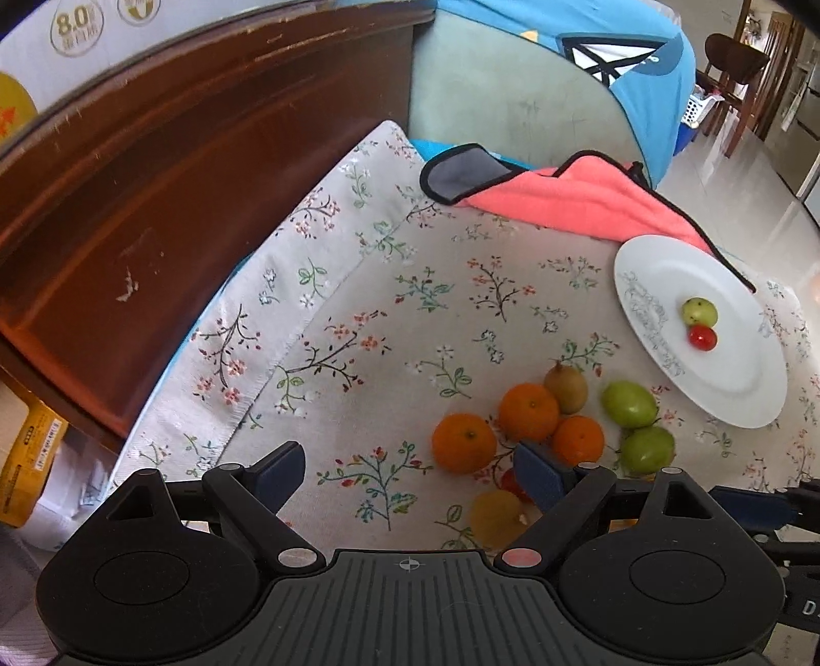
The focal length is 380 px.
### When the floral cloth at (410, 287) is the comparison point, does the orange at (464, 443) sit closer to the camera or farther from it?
closer

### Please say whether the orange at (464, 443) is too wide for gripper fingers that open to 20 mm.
Yes.

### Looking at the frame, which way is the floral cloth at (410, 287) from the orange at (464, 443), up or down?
up

